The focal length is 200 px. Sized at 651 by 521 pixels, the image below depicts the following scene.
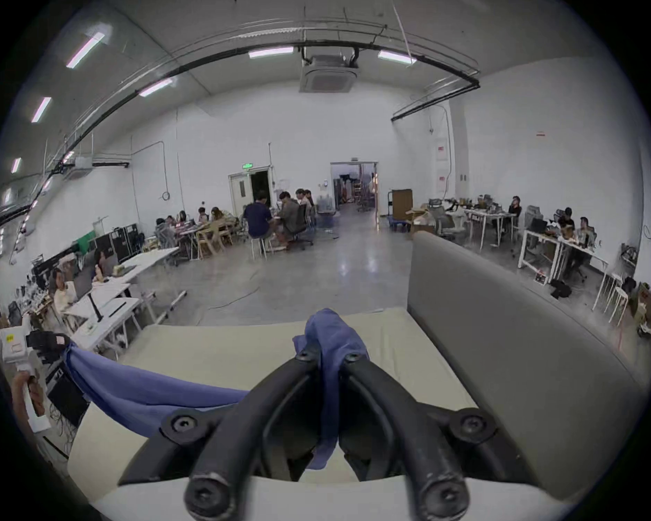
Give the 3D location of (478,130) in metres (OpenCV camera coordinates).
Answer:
(5.243, -4.452, 4.397)

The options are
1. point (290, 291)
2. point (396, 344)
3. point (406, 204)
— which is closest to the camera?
point (396, 344)

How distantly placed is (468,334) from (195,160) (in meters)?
7.865

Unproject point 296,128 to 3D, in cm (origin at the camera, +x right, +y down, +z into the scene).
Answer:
(-97.2, -431.5, 551.3)

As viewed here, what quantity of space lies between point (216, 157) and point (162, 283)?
4618mm

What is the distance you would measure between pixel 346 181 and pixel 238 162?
3.831 metres

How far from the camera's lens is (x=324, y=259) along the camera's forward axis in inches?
142.21

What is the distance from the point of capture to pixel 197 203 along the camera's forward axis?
19.182 feet

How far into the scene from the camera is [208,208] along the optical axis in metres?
5.985

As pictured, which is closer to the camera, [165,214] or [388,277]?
[388,277]

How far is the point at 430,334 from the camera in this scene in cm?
91.5

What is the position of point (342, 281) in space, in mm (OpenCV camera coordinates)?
(243, 295, 2777)

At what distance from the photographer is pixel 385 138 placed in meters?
5.952

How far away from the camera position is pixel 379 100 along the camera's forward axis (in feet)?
17.614

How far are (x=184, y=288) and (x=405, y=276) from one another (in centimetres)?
359.8

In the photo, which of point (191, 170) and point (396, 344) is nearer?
point (396, 344)

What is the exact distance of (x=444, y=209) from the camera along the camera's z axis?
12.108ft

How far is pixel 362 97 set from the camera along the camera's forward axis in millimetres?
5290

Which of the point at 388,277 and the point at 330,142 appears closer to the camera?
the point at 388,277

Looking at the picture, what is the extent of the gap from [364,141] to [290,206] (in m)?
4.171

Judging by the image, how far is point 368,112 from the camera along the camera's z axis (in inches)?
217.89

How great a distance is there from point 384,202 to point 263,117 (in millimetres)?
5184

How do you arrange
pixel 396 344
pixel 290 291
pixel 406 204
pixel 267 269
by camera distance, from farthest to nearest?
pixel 406 204 > pixel 267 269 > pixel 290 291 > pixel 396 344
